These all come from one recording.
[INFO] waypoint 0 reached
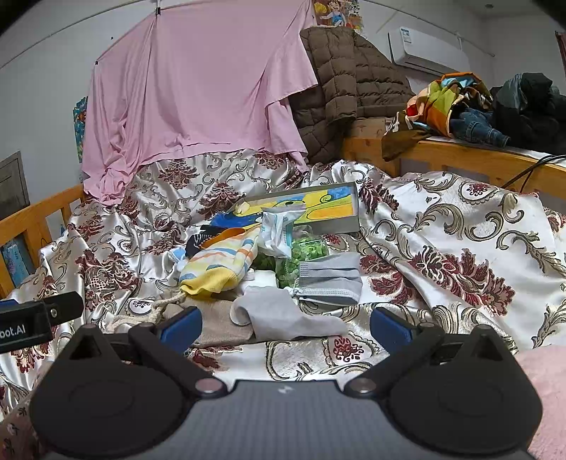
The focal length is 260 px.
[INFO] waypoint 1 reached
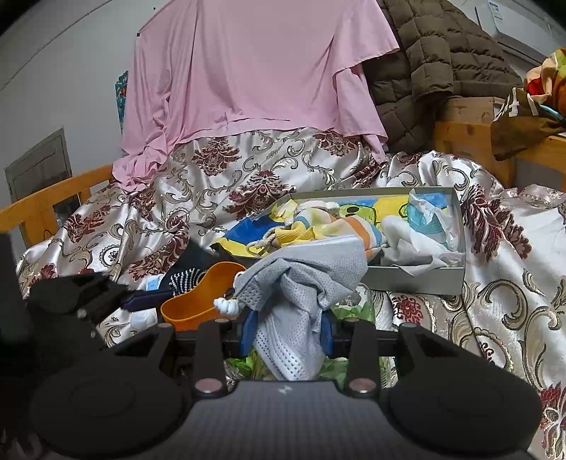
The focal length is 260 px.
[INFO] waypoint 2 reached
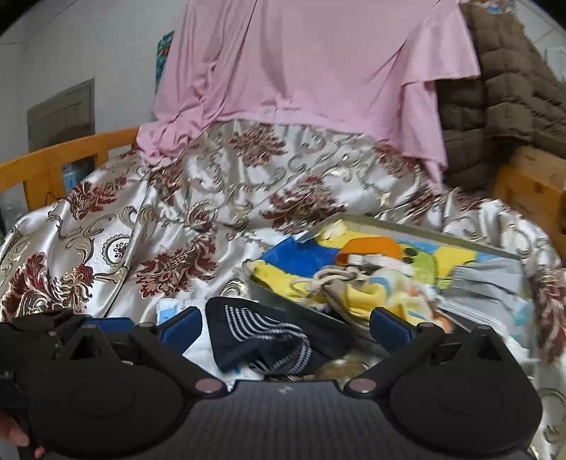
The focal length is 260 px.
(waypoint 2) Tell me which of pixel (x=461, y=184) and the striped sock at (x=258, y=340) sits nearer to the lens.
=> the striped sock at (x=258, y=340)
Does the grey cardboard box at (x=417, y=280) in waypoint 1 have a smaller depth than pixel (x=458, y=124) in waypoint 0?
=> yep
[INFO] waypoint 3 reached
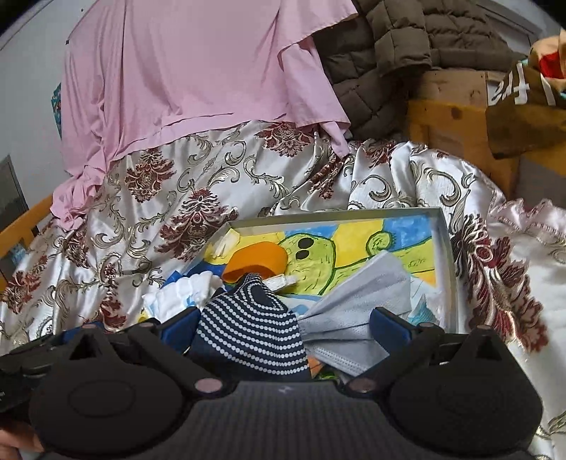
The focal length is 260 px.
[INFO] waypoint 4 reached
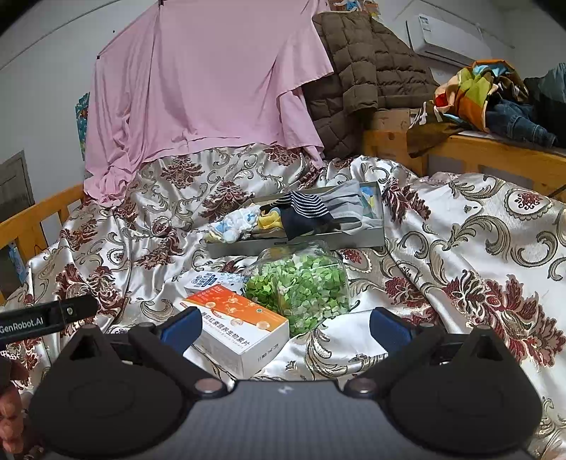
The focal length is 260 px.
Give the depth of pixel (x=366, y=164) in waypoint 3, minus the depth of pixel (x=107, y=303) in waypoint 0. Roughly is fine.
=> 7 inches
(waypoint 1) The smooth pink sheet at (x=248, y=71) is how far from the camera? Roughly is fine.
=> approx. 35 inches
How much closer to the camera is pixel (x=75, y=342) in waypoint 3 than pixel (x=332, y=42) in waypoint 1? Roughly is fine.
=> 30 inches
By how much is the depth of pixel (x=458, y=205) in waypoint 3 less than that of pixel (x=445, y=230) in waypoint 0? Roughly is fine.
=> 4 inches
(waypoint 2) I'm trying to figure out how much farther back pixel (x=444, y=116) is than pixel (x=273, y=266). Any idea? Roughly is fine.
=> approx. 10 inches
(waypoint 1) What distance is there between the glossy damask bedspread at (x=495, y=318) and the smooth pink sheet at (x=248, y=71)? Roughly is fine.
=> approx. 44 inches
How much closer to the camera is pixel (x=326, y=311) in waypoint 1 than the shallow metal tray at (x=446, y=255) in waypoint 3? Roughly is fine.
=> 5 inches
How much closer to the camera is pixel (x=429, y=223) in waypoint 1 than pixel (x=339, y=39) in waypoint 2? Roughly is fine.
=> 19 inches
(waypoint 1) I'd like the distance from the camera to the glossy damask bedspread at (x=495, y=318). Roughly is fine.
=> approx. 7 inches
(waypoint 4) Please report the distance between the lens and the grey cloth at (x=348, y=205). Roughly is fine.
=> approx. 17 inches
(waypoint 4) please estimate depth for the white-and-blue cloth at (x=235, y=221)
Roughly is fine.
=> approx. 19 inches
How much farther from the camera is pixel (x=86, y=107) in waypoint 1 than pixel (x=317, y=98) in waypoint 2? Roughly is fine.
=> 7 inches
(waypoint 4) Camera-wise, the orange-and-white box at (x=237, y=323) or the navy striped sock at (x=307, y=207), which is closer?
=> the orange-and-white box
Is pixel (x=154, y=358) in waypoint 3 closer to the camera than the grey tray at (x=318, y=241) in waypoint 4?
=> yep
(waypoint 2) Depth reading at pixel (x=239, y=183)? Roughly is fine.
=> approx. 21 inches
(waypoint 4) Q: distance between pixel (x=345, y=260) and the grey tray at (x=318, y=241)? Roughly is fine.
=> approx. 2 inches
